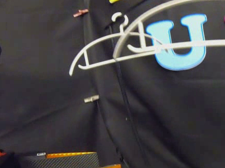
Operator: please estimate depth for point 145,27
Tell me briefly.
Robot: Along the camera's viewing axis, point 145,27 is 81.0 cm out.
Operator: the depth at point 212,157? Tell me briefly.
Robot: Point 212,157 has a depth from the camera of 68.5 cm.
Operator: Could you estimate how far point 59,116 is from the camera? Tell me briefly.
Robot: Relative to the camera, point 59,116 sits at a depth of 102.2 cm.
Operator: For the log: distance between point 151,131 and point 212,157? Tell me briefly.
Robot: The real-world distance between point 151,131 and point 212,157 is approximately 40.7 cm.
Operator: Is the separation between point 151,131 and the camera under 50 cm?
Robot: No
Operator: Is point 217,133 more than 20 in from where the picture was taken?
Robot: Yes
